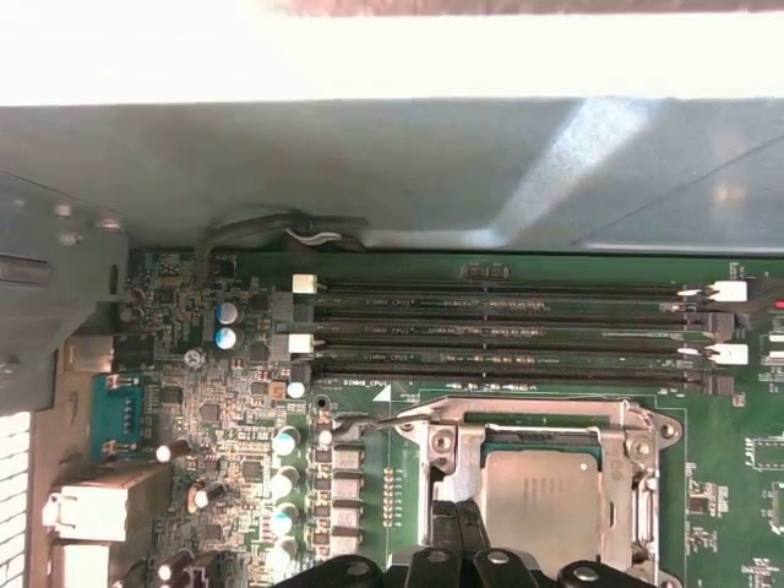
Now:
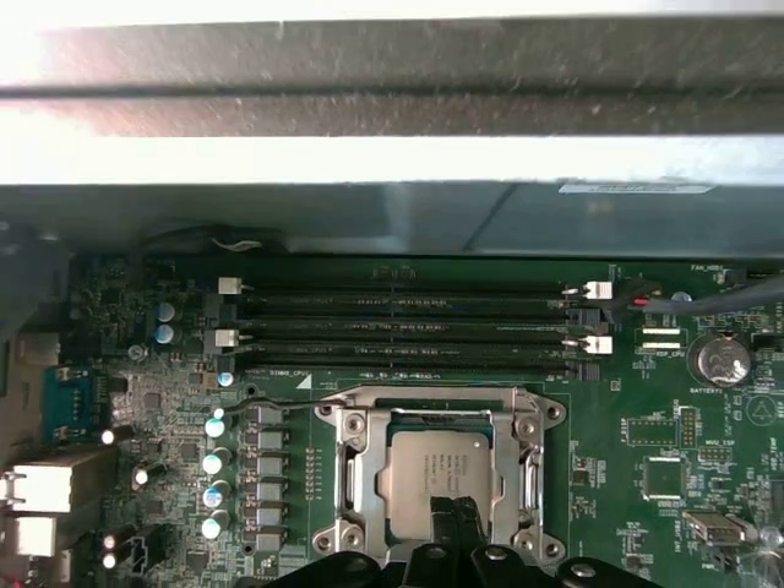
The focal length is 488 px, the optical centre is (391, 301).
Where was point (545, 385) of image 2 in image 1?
[657, 399]
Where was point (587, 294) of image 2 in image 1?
[715, 296]
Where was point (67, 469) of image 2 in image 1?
[123, 492]
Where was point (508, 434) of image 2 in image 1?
[619, 455]
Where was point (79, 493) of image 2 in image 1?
[132, 517]
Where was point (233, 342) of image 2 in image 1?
[309, 348]
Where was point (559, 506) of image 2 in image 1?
[674, 538]
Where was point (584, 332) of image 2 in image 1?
[702, 339]
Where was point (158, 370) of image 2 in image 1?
[217, 378]
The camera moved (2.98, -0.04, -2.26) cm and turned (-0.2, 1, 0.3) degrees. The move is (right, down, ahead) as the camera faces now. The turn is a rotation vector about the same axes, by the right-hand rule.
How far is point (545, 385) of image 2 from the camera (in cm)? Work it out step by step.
In image 1: (657, 399)
Lens distortion: small
Corrected for the turn = (657, 399) rotated by (0.2, -1, -0.3) degrees = (646, 395)
Shift in x = 646 − 545 = 101 px
Pixels from centre = 646 − 391 = 255 px
Depth = (focal length × move right − pixels from centre × move ahead) / shift = (488 × 2.98 − 255 × (-2.26)) / 101 = (1454.24 − (-576.3)) / 101 = 2030.54 / 101 = 20.1 cm
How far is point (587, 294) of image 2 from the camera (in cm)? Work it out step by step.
In image 1: (715, 296)
Lens distortion: small
Corrected for the turn = (715, 296) rotated by (0.2, -1, -0.3) degrees = (703, 293)
Shift in x = 703 − 587 = 116 px
Pixels from centre = 703 − 391 = 312 px
Depth = (focal length × move right − pixels from centre × move ahead) / shift = (488 × 2.98 − 312 × (-2.26)) / 116 = (1454.24 − (-705.12)) / 116 = 2159.36 / 116 = 18.6 cm
